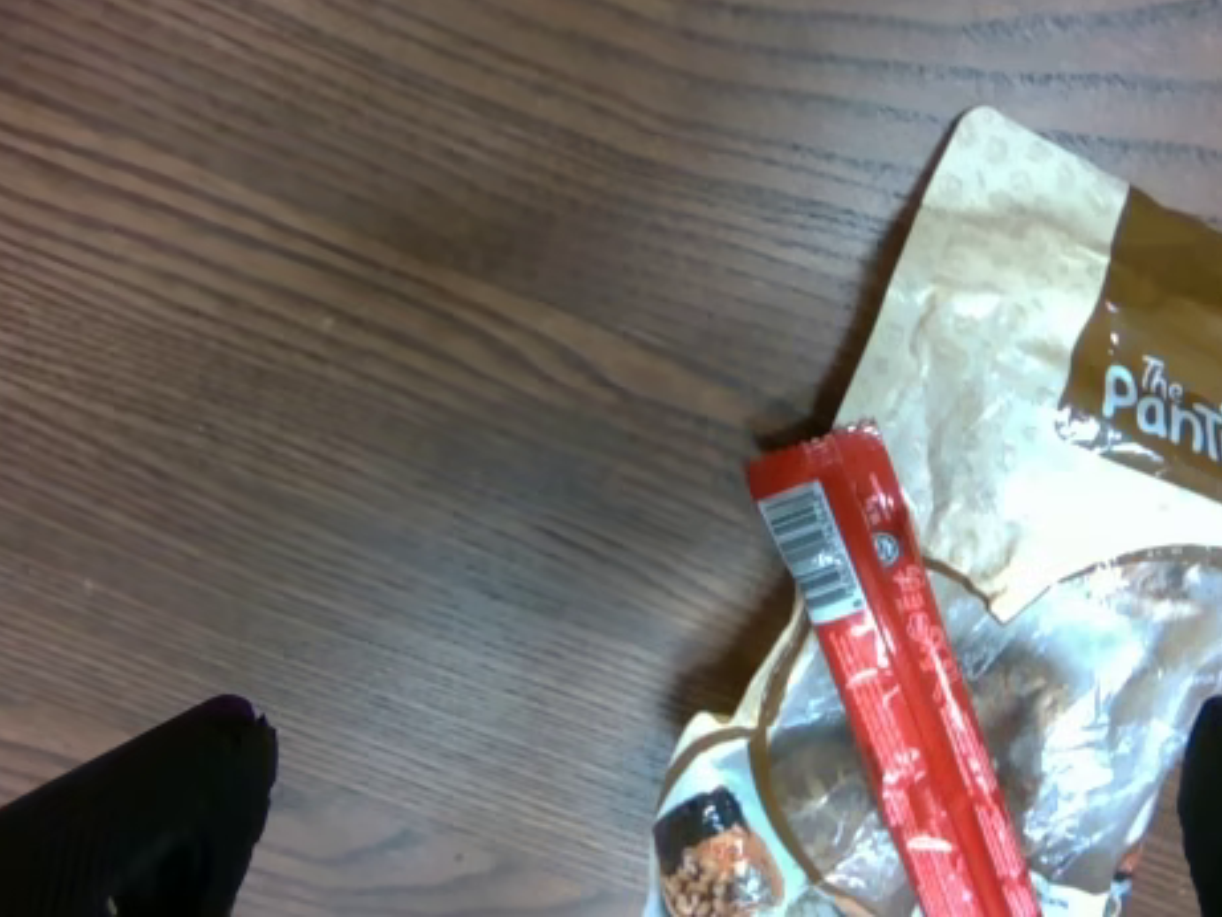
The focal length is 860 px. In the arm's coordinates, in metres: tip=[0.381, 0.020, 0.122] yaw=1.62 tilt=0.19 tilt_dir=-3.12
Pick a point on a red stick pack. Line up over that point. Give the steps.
Red stick pack: at (828, 494)
Spot straight below the gripper: (705, 444)
Offset right in the picture ≈ 0.029 m
Offset up in the picture ≈ -0.007 m
Picture right, in the arm's axes = (cos(yaw), sin(yaw)) = (cos(1.62), sin(1.62)) = (-0.049, 0.999)
Picture up, in the arm's axes = (-sin(yaw), cos(yaw)) = (-0.999, -0.049)
Move = offset right * picture right + offset up * picture up = 0.029 * (-0.049, 0.999) + (-0.007) * (-0.999, -0.049) = (0.006, 0.029) m
Target = tip + move = (0.381, 0.020) + (0.006, 0.029) = (0.387, 0.049) m
Distance to move = sqrt(0.006^2 + 0.029^2) = 0.030 m
Lined up before moving (within 0.02 m)? 0.030 >= 0.02, so no
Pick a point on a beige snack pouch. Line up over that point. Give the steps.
Beige snack pouch: at (1180, 428)
Spot straight below the gripper: (705, 444)
Offset right in the picture ≈ 0.107 m
Offset up in the picture ≈ 0.012 m
Picture right, in the arm's axes = (cos(yaw), sin(yaw)) = (cos(1.62), sin(1.62)) = (-0.049, 0.999)
Picture up, in the arm's axes = (-sin(yaw), cos(yaw)) = (-0.999, -0.049)
Move = offset right * picture right + offset up * picture up = 0.107 * (-0.049, 0.999) + 0.012 * (-0.999, -0.049) = (-0.017, 0.106) m
Target = tip + move = (0.381, 0.020) + (-0.017, 0.106) = (0.364, 0.126) m
Distance to move = sqrt((-0.017)^2 + 0.106^2) = 0.107 m
Lined up before moving (within 0.02 m)? 0.107 >= 0.02, so no
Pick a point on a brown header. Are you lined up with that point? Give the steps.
Brown header: at (1218, 351)
Spot straight below the gripper: (705, 444)
Offset right in the picture ≈ 0.116 m
Offset up in the picture ≈ 0.028 m
Picture right, in the arm's axes = (cos(yaw), sin(yaw)) = (cos(1.62), sin(1.62)) = (-0.049, 0.999)
Picture up, in the arm's axes = (-sin(yaw), cos(yaw)) = (-0.999, -0.049)
Move = offset right * picture right + offset up * picture up = 0.116 * (-0.049, 0.999) + 0.028 * (-0.999, -0.049) = (-0.034, 0.115) m
Target = tip + move = (0.381, 0.020) + (-0.034, 0.115) = (0.347, 0.135) m
Distance to move = sqrt((-0.034)^2 + 0.115^2) = 0.120 m
Lined up (within 0.02 m)? 0.120 >= 0.02, so no
